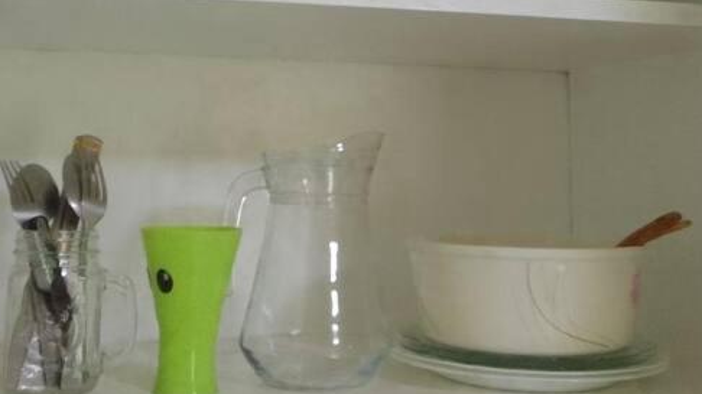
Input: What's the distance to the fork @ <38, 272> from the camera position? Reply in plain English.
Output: The distance between the lens and the fork @ <38, 272> is 1.33 metres.
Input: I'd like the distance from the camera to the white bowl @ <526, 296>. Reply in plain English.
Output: From where the picture was taken, the white bowl @ <526, 296> is about 1.35 metres away.
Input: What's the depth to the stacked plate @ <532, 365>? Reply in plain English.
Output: The distance between the lens and the stacked plate @ <532, 365> is 1.36 metres.
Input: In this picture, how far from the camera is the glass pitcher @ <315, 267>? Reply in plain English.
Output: The distance from the camera to the glass pitcher @ <315, 267> comes out to 1.43 metres.
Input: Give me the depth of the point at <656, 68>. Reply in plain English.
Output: The point at <656, 68> lies at roughly 1.59 metres from the camera.
